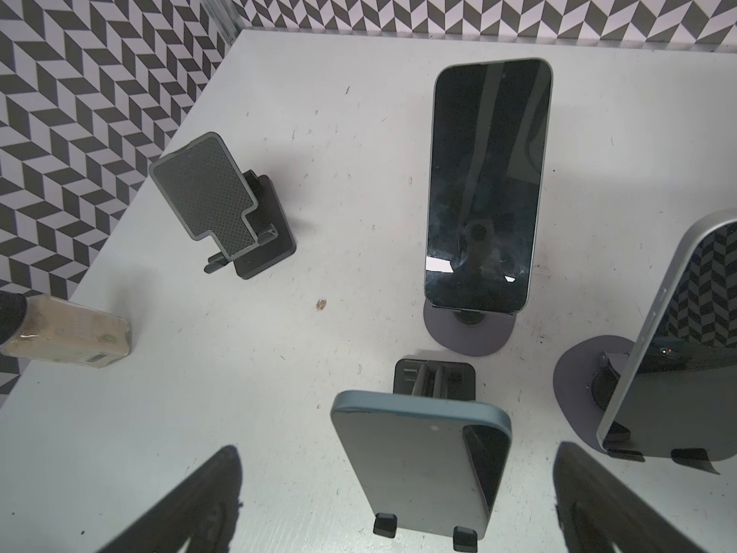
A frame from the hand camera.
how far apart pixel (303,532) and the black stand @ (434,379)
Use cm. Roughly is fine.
16 cm

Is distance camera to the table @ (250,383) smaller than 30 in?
yes

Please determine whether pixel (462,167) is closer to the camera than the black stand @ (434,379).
yes

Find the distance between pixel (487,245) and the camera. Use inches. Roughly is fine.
8 in

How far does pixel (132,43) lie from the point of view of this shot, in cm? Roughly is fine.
47 cm

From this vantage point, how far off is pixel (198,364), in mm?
323 mm

